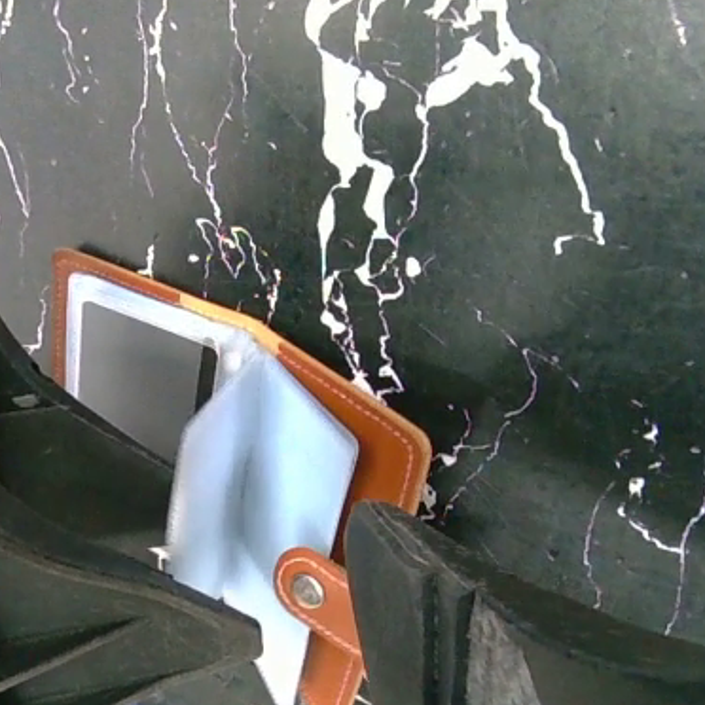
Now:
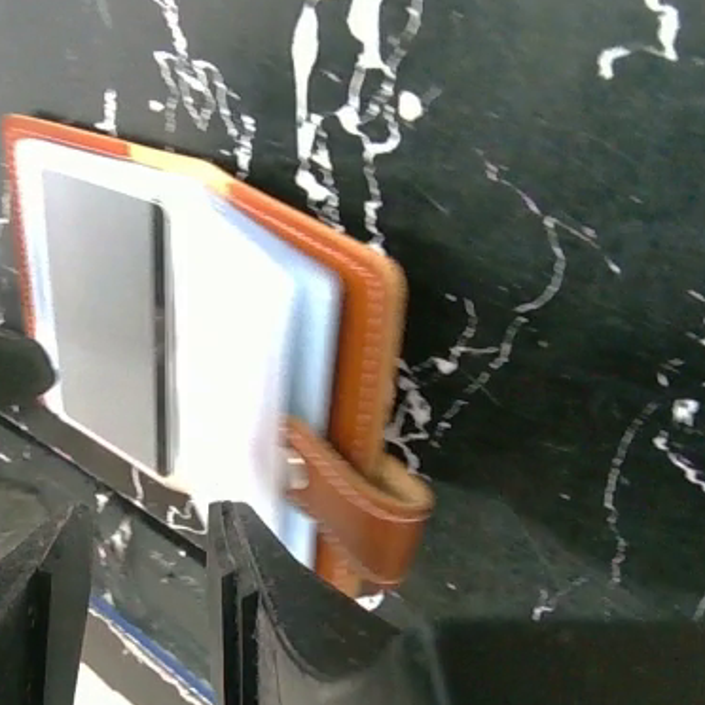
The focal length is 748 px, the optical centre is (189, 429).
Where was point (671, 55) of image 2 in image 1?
[602, 242]
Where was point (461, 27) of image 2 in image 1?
[450, 215]
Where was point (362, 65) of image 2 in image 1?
[373, 236]
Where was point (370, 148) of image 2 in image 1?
[381, 296]
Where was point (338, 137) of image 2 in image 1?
[354, 287]
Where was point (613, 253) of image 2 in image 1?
[573, 373]
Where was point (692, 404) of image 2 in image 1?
[641, 481]
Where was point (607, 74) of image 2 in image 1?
[558, 252]
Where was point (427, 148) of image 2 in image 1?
[427, 297]
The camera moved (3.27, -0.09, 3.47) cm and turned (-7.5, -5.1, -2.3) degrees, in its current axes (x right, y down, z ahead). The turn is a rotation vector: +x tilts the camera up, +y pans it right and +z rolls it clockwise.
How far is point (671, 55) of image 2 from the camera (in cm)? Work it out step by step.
Match in image 1: (602, 242)
Lens distortion: too large to triangulate
Depth ≈ 10.8 cm
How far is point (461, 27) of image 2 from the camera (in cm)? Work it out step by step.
Match in image 1: (450, 215)
Lens distortion: small
Without the rotation = (450, 215) rotated by (7.5, 5.1, 2.3) degrees = (554, 107)
Parallax in x = 554 − 461 = 93 px
Pixels from centre = 554 − 189 = 365 px
Depth = (focal length × move right − pixels from centre × move ahead) ÷ parallax = (748 × 3.27 − 365 × 3.47) ÷ 93 = (2445.96 − 1266.55) ÷ 93 = 1179.41 ÷ 93 = 12.7 cm
